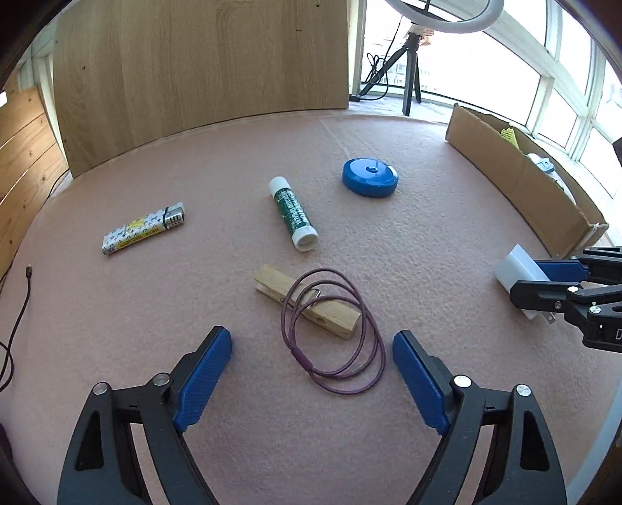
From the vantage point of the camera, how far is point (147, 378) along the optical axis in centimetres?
9.8

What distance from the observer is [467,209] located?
0.620 ft

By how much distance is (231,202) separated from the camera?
18.3cm

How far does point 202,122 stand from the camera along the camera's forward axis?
311mm

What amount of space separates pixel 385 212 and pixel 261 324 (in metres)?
0.124

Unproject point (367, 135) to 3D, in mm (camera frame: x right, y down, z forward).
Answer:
(71, -168, 274)

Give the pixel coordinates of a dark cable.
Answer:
(16, 323)

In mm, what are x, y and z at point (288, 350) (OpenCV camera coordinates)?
(-12, 43, 114)

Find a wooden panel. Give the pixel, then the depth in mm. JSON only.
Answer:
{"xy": [202, 78], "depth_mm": 259}

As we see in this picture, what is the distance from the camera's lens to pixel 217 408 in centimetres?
9.4

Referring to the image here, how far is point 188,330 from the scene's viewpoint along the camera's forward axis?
11.8 centimetres

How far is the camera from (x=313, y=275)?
14.2cm

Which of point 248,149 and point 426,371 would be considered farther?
point 248,149

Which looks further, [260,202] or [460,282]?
[260,202]

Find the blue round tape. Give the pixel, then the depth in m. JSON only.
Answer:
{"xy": [369, 177], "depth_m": 0.186}

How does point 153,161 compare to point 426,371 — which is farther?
point 153,161

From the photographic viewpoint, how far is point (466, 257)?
0.153 metres

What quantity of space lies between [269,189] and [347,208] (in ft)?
0.226

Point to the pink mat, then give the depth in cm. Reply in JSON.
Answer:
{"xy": [408, 241], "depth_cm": 16.1}

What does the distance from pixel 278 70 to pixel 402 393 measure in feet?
1.401

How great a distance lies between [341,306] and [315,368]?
3.3 cm
